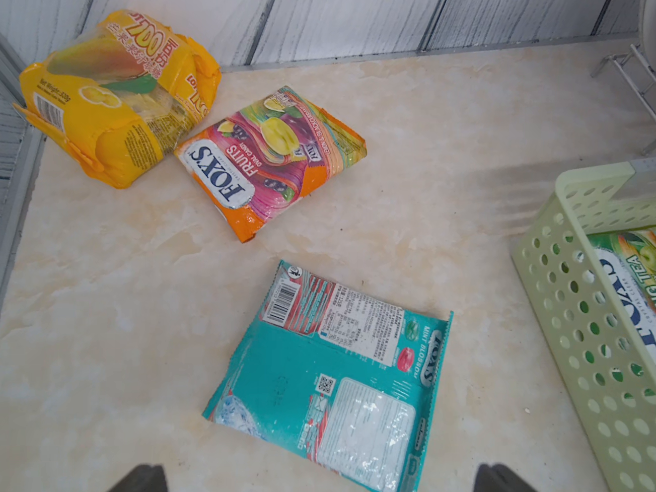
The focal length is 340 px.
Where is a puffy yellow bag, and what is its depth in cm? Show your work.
Pixel: (119, 93)
Edge pixels: (62, 147), (172, 33)
Apparent span = sqrt((172 - 62)**2 + (147 - 33)**2) = 158 px
Real span ~ 15.3 cm
Distance = focal length * real span / apparent span = 340 * 15.3 / 158 = 32.9 cm
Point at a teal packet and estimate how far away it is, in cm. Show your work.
Pixel: (330, 382)
Edge pixels: (248, 327), (432, 414)
Apparent span = sqrt((432 - 248)**2 + (414 - 327)**2) = 204 px
Real span ~ 14.9 cm
Distance = focal length * real span / apparent span = 340 * 14.9 / 204 = 24.8 cm
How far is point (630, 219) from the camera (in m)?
0.273
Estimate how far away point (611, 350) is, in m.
0.214
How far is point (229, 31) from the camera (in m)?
0.403
